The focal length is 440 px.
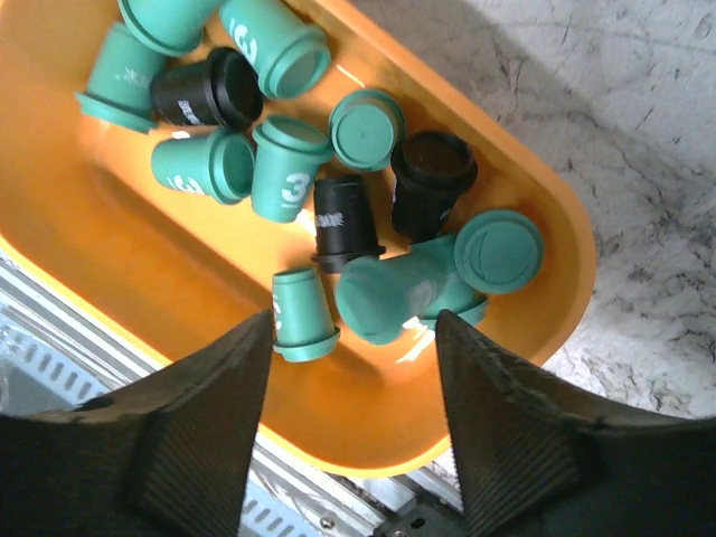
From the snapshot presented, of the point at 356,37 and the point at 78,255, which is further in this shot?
the point at 78,255

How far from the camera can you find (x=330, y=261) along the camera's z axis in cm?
20.2

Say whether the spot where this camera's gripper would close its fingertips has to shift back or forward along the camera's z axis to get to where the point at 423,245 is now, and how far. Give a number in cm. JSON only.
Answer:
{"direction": "forward", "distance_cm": 5.4}

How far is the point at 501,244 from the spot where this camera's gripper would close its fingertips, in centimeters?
7.6

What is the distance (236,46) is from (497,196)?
0.140m

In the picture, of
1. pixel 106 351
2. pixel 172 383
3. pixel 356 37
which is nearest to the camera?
pixel 172 383

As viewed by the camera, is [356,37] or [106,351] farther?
[106,351]

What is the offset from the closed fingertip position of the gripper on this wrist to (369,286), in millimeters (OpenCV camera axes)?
(9, -12, 17)

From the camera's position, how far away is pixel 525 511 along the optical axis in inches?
2.74

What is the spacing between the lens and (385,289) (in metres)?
0.167

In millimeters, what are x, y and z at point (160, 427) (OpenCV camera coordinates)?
(-30, 24, 66)

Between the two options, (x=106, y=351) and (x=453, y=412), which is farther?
(x=106, y=351)

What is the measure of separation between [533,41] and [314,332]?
0.168 m

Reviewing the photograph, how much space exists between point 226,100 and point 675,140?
20.1 centimetres

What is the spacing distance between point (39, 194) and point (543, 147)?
0.241 m

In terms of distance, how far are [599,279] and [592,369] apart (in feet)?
0.174

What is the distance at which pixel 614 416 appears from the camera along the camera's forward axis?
64 mm

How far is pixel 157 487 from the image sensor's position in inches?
2.57

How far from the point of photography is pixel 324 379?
24.6 cm

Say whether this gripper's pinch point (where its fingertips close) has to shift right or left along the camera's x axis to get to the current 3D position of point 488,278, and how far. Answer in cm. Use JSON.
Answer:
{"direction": "right", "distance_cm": 6.0}

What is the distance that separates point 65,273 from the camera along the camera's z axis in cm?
19.5

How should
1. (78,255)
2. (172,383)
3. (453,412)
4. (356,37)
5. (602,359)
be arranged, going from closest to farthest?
(172,383), (453,412), (356,37), (78,255), (602,359)

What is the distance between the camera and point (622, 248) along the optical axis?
217mm

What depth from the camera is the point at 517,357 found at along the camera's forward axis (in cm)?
10.0

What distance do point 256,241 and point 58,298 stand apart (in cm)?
14.2

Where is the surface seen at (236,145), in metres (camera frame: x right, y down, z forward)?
(-0.057, -0.057, 0.201)

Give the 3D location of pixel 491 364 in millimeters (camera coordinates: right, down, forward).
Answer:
(28, 20, 95)
